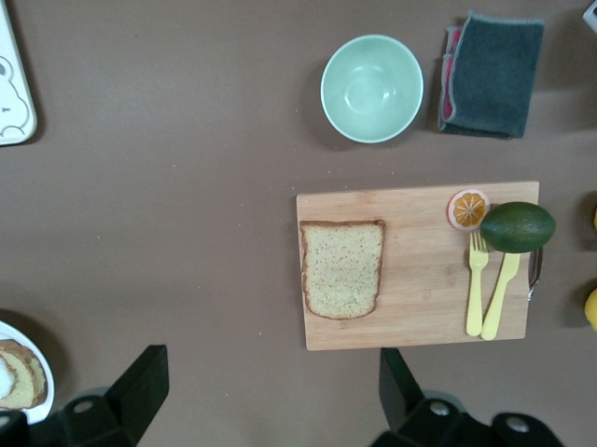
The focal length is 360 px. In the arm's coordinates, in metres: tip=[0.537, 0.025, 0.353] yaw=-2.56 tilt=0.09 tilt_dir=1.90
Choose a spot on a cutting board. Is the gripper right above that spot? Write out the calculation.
Cutting board: pixel (425, 274)
Going straight down, the gripper lands at: (296, 215)
Error right in the image ≈ 0.184 m
Error up in the image ≈ -0.085 m
Image right, in the arm's axes = (cos(yaw), sin(yaw)) = (cos(-2.56), sin(-2.56)) = (-0.836, -0.549)
Image up, in the arm's axes = (-sin(yaw), cos(yaw)) = (0.549, -0.836)
Move = error right × image right + error up × image up = 0.184 × (-0.836, -0.549) + (-0.085) × (0.549, -0.836) = (-0.200, -0.030) m
Target = tip + move = (0.537, 0.025) + (-0.200, -0.030) = (0.337, -0.005) m
Length of the move = √((-0.200)² + (-0.030)²) = 0.202 m
Lined up (within 0.02 m)? 0.202 ≥ 0.02, so no
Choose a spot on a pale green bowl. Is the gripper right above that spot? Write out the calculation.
Pale green bowl: pixel (371, 81)
Going straight down, the gripper lands at: (296, 215)
Error right in the image ≈ 0.097 m
Error up in the image ≈ 0.175 m
Image right, in the arm's axes = (cos(yaw), sin(yaw)) = (cos(-2.56), sin(-2.56)) = (-0.836, -0.549)
Image up, in the arm's axes = (-sin(yaw), cos(yaw)) = (0.549, -0.836)
Move = error right × image right + error up × image up = 0.097 × (-0.836, -0.549) + 0.175 × (0.549, -0.836) = (0.015, -0.200) m
Target = tip + move = (0.537, 0.025) + (0.015, -0.200) = (0.552, -0.175) m
Length of the move = √(0.015² + (-0.200)²) = 0.201 m
Lined up (within 0.02 m)? 0.201 ≥ 0.02, so no
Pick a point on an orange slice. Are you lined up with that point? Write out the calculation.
Orange slice: pixel (469, 205)
Going straight down, the gripper lands at: (296, 215)
Error right in the image ≈ 0.236 m
Error up in the image ≈ 0.016 m
Image right, in the arm's axes = (cos(yaw), sin(yaw)) = (cos(-2.56), sin(-2.56)) = (-0.836, -0.549)
Image up, in the arm's axes = (-sin(yaw), cos(yaw)) = (0.549, -0.836)
Move = error right × image right + error up × image up = 0.236 × (-0.836, -0.549) + 0.016 × (0.549, -0.836) = (-0.189, -0.143) m
Target = tip + move = (0.537, 0.025) + (-0.189, -0.143) = (0.348, -0.118) m
Length of the move = √((-0.189)² + (-0.143)²) = 0.237 m
Lined up (within 0.02 m)? 0.237 ≥ 0.02, so no
